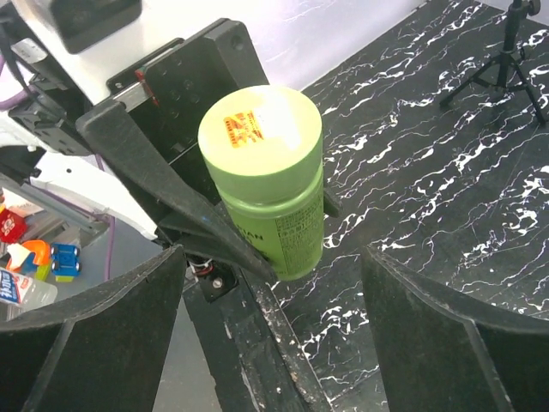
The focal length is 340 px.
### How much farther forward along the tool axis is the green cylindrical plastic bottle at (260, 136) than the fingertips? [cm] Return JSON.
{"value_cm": 2.3}

